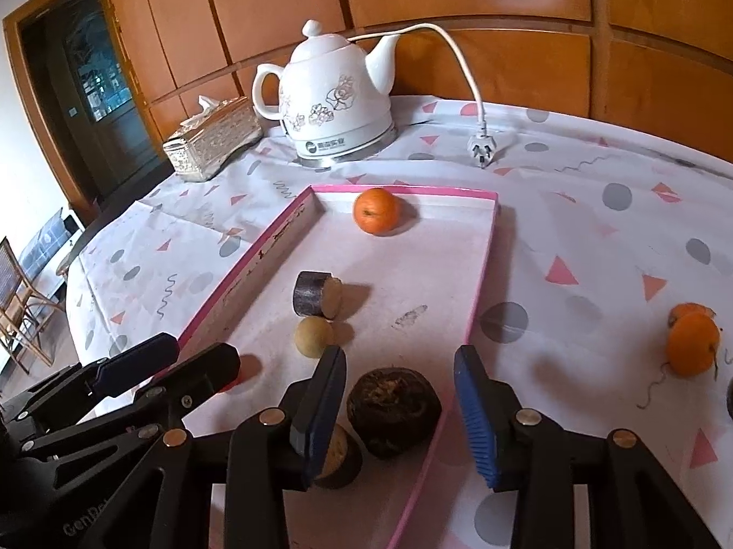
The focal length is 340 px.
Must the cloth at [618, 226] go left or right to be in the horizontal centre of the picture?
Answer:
Left
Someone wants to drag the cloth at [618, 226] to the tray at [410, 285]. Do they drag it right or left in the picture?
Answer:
Left
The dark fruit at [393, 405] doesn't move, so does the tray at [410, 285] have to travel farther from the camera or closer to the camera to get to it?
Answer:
Closer
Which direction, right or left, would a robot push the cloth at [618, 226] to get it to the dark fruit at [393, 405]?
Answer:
Left
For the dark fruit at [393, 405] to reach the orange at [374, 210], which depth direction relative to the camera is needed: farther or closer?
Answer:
Farther
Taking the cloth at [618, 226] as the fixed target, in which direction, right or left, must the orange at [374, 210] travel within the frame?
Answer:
Right
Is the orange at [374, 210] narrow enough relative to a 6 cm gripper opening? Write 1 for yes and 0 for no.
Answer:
1
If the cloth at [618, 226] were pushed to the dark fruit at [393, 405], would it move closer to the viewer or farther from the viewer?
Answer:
Closer
